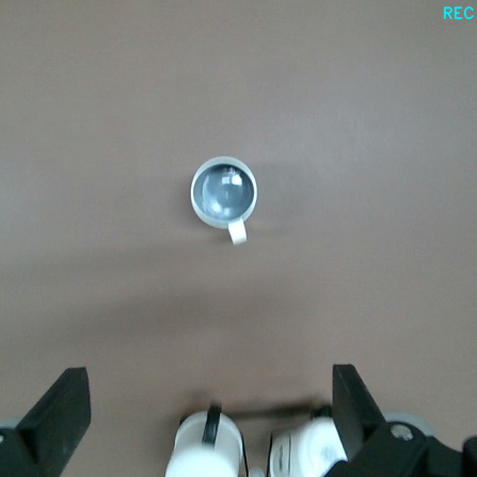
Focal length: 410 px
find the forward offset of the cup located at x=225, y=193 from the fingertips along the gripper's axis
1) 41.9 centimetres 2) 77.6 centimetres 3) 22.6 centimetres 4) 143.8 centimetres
1
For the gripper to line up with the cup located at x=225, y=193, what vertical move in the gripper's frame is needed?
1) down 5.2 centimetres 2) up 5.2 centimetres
2
